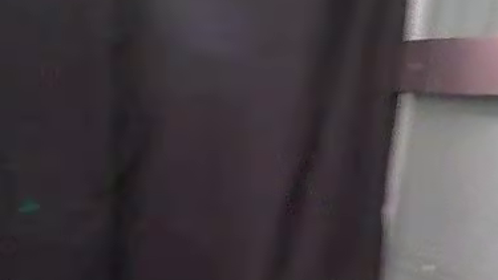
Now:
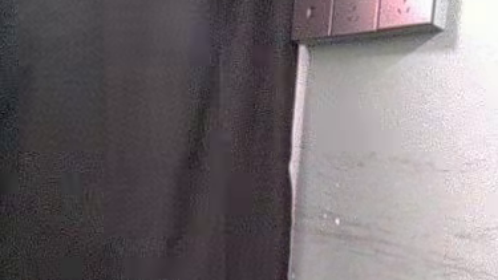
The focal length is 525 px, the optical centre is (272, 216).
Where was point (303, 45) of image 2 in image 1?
[406, 97]
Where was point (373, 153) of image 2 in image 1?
[469, 209]
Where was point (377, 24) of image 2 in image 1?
[483, 88]
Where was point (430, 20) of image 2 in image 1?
out of view
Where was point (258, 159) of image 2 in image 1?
[356, 202]
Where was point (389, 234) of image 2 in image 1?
out of view
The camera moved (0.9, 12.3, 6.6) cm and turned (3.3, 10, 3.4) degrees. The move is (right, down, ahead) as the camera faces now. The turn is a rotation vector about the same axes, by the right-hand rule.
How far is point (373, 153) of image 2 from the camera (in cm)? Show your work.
In image 1: (469, 209)
Lens distortion: small
Without the rotation = (469, 209) rotated by (-3.3, -10, -3.4) degrees = (370, 230)
Parallax in y = 230 - 153 = 77 px
Pixels from centre = 230 - 216 = 14 px
Depth = (focal length * move down - pixels from centre * move ahead) / parallax = (525 * 12.3 - 14 * 6.6) / 77 = (6457.5 - 92.4) / 77 = 6365.1 / 77 = 82.7 cm
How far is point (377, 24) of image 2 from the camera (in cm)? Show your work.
In image 1: (483, 88)
Lens distortion: small
Without the rotation = (483, 88) rotated by (-3.3, -10, -3.4) degrees = (374, 116)
Parallax in y = 116 - 24 = 92 px
Pixels from centre = 116 - 216 = -100 px
Depth = (focal length * move down - pixels from centre * move ahead) / parallax = (525 * 12.3 - (-100) * 6.6) / 92 = (6457.5 - (-660)) / 92 = 7117.5 / 92 = 77.4 cm
